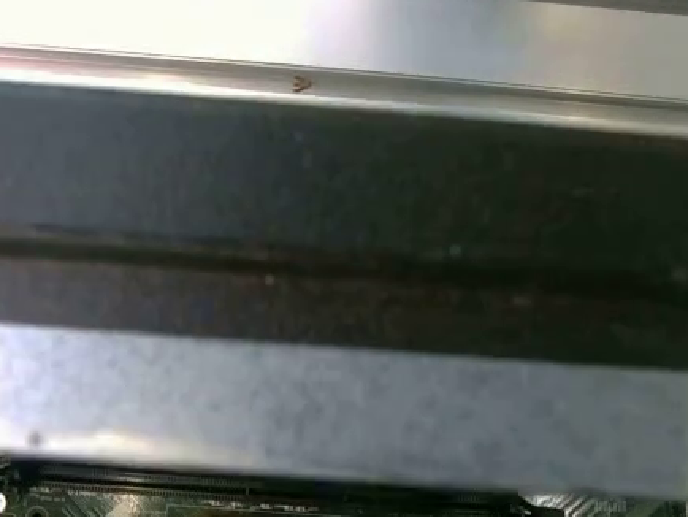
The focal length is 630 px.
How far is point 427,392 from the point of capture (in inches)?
1.25

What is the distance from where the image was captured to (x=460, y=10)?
21.9 cm

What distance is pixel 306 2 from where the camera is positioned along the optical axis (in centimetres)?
21.7

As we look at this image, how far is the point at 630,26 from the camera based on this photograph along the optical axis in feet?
0.725

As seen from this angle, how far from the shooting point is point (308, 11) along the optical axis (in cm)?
21.7

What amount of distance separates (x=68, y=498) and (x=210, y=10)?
0.524ft

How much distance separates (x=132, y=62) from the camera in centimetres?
21.1

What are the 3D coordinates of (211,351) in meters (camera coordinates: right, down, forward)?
(-0.007, 0.005, 0.031)

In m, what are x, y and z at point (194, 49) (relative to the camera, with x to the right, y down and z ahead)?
(-0.050, -0.069, 0.213)

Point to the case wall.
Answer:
[341, 186]

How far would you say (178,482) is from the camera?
0.564 ft

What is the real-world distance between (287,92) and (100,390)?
0.636ft

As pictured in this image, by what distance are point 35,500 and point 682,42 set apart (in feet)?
0.828

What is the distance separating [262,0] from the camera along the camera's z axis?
0.216 m

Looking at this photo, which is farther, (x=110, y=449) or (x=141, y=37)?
(x=141, y=37)

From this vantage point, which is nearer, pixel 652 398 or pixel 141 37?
pixel 652 398

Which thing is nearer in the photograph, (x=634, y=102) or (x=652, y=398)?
(x=652, y=398)

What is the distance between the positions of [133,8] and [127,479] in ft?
0.495
